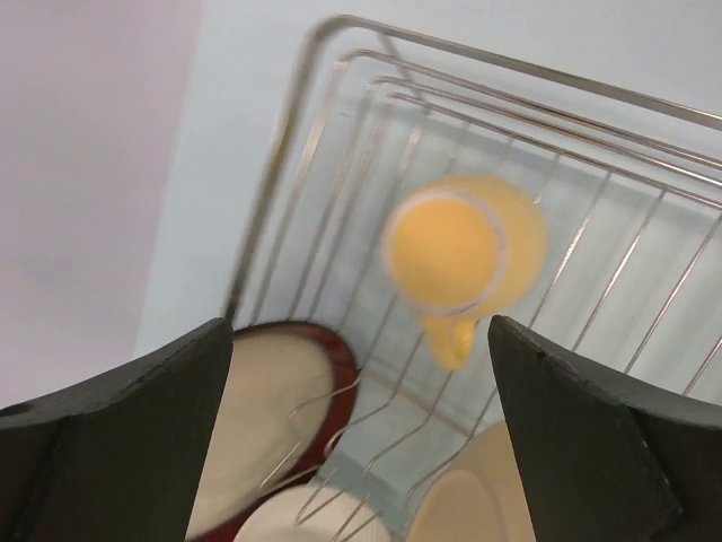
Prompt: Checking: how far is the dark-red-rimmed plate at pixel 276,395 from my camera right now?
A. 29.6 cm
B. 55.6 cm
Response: A.

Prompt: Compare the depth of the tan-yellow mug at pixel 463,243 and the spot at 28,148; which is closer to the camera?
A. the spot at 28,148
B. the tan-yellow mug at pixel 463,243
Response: B.

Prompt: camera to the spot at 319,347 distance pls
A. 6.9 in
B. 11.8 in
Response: B.

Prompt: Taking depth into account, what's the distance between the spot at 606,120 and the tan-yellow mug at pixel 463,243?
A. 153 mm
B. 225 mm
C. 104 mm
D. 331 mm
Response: A.

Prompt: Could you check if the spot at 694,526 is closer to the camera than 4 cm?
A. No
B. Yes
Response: A.

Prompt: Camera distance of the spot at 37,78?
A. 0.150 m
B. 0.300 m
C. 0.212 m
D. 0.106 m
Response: B.

